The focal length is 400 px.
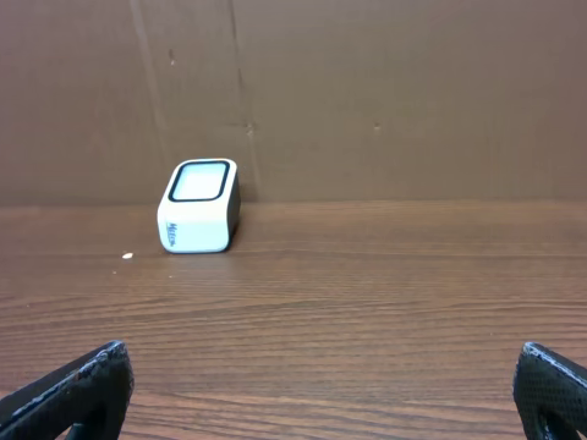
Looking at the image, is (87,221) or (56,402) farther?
(87,221)

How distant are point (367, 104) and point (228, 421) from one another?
446 mm

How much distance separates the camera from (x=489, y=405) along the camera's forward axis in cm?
27.8

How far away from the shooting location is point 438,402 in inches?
11.22

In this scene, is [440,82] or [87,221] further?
[87,221]

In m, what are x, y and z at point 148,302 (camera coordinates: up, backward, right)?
(-0.088, -0.435, -0.154)

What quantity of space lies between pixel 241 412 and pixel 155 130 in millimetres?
478

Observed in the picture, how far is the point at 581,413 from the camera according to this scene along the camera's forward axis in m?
0.07

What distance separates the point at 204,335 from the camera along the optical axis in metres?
0.38

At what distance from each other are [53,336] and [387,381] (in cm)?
31.9

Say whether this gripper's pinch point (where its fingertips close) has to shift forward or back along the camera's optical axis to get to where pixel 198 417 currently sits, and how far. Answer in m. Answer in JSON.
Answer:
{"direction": "forward", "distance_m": 0.203}

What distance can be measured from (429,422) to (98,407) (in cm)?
25.3

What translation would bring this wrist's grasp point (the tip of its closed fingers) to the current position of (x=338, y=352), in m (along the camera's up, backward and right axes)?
(-0.080, -0.247, 0.033)

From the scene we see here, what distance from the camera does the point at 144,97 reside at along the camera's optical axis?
0.62 meters

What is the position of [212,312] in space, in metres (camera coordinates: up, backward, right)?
(-0.093, -0.409, -0.081)

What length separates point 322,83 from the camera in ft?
1.86

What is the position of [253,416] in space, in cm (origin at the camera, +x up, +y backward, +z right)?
(-14.4, -29.3, -2.8)

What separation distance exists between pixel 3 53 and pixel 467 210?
73.7 centimetres

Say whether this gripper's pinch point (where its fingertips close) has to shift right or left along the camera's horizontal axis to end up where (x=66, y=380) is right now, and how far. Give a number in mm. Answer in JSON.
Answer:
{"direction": "left", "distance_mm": 48}

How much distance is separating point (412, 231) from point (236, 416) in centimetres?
33.0

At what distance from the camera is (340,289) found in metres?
0.42

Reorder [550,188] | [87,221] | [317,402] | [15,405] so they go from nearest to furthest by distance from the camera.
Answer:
[15,405]
[317,402]
[550,188]
[87,221]

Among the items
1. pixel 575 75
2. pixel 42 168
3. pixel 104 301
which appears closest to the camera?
pixel 104 301

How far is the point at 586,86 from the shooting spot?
50.8 cm

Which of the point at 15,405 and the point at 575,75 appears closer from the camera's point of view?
the point at 15,405

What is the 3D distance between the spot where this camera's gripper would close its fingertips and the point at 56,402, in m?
0.05

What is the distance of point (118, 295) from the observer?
453mm
